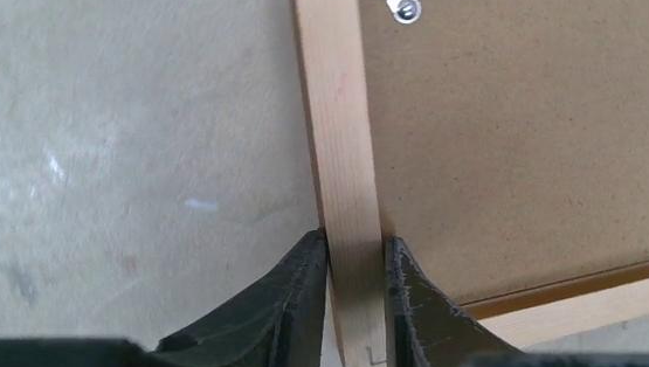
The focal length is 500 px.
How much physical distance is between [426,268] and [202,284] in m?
0.068

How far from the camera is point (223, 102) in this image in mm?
140

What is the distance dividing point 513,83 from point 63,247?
0.134 metres

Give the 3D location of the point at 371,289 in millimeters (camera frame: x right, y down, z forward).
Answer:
(14, 32, 152)

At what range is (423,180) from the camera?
0.479 feet

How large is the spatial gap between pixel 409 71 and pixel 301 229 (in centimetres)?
5.8

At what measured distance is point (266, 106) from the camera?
14.2cm

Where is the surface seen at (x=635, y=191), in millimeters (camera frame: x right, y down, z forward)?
(103, 3, 156)

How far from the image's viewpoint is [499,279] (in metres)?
0.160

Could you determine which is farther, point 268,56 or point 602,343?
point 602,343

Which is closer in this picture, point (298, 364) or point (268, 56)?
point (298, 364)

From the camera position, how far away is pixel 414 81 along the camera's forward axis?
5.33 inches

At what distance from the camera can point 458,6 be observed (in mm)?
130

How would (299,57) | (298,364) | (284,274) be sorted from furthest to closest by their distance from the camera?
(299,57) > (284,274) > (298,364)

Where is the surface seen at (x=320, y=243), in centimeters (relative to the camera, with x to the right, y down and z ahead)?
(0.0, 1.6, 13.3)

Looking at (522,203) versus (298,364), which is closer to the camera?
(298,364)

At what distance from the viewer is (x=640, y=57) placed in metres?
0.140

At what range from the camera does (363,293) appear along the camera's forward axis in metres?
0.152

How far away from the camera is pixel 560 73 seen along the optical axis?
13.9 centimetres

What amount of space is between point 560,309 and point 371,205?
0.078 metres

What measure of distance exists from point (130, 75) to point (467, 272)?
0.373ft

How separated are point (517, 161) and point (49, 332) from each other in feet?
0.479

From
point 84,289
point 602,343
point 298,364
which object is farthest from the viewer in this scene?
point 602,343
